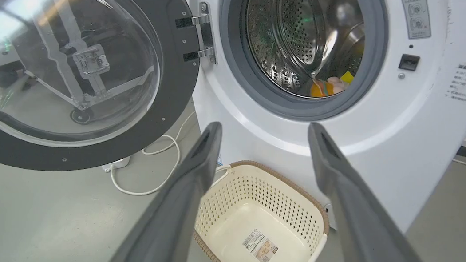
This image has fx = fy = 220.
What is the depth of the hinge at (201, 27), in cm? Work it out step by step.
True size ~ 11.6 cm
Edge pixels: (199, 5), (206, 57)
Size in pixels = sqrt((206 - 199)**2 + (57 - 5)**2) = 52 px
Depth = focal length * true size / size in pixels = 220 * 11.6 / 52 = 49.1 cm
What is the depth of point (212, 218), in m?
0.602
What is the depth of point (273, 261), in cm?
53.6
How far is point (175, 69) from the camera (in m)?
0.492
